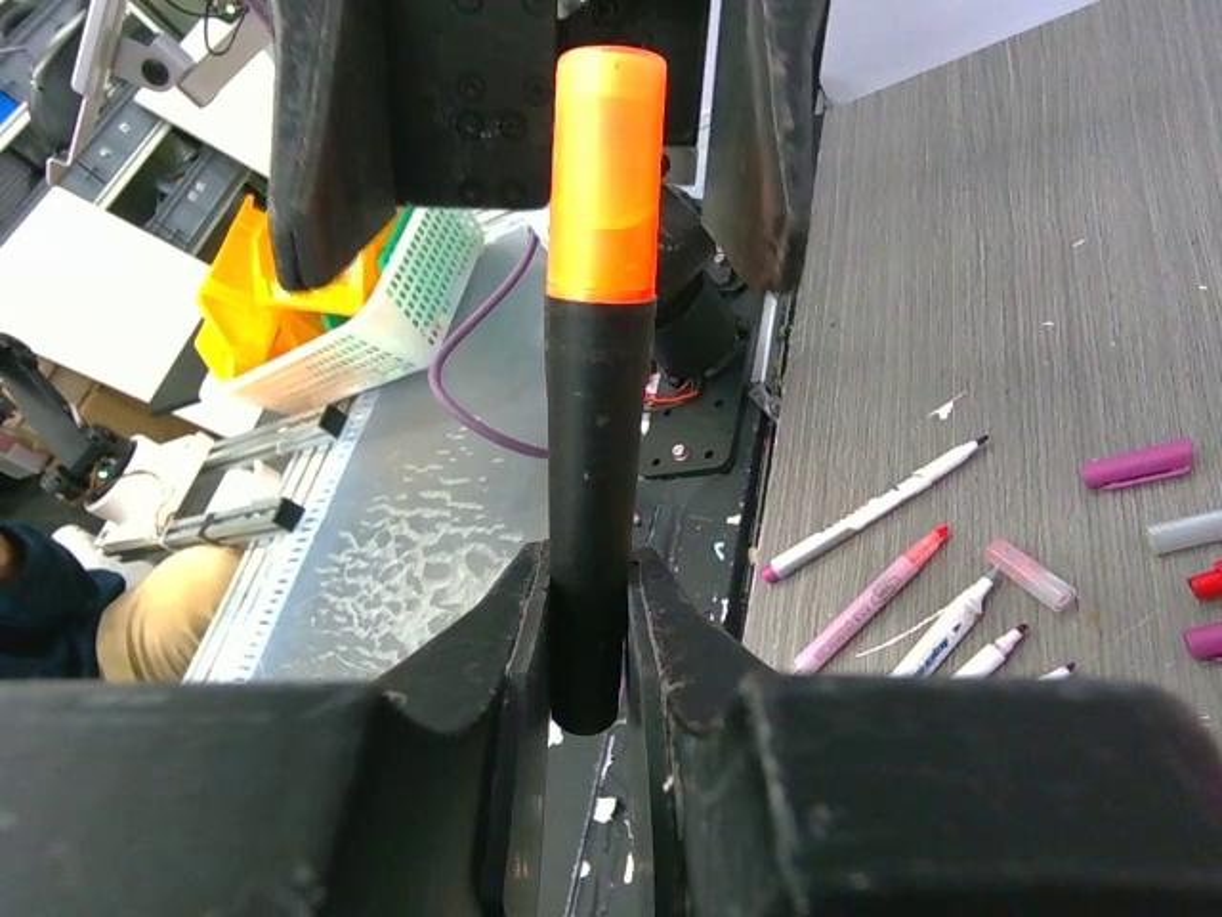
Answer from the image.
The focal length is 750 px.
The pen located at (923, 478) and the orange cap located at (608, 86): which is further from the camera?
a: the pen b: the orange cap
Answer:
a
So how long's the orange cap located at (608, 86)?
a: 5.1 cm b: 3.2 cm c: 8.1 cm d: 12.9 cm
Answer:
b
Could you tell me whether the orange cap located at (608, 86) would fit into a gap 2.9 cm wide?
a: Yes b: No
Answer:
a
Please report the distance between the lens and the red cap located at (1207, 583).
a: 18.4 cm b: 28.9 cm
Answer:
b
